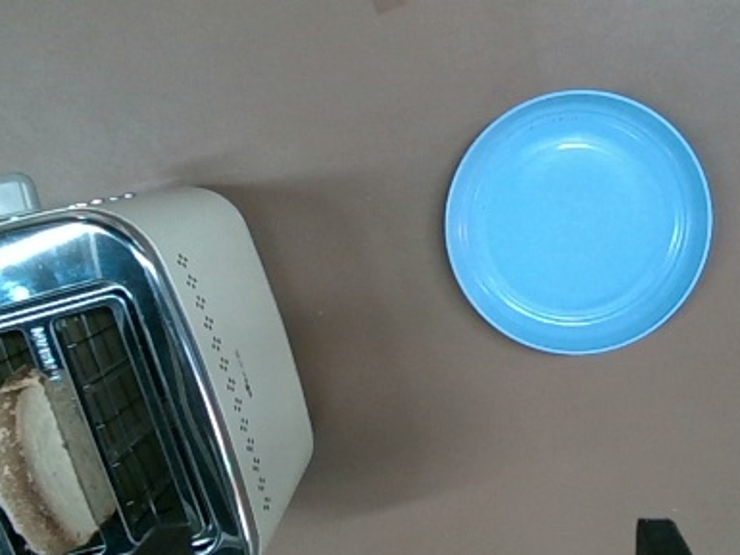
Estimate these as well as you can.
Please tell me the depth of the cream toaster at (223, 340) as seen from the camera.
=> I'd say 46.9 cm.
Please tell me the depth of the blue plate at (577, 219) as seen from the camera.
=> I'd say 55.0 cm.
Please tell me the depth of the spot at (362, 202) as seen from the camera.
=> I'd say 57.8 cm.
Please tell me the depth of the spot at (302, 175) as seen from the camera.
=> I'd say 58.0 cm.
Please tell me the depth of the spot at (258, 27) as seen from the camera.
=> I'd say 56.3 cm.
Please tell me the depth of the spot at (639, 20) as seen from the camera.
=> I'd say 52.5 cm.
